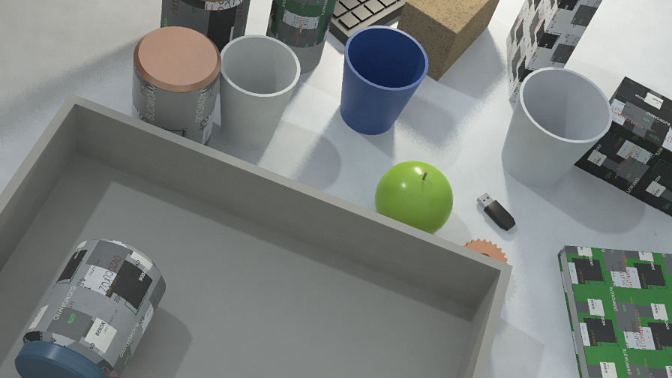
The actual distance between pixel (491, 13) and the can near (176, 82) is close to 39.8 centimeters.
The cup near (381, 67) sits 96.9 centimeters from the camera.
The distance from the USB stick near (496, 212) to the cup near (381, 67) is 18.3 centimeters.
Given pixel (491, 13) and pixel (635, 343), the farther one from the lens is pixel (491, 13).
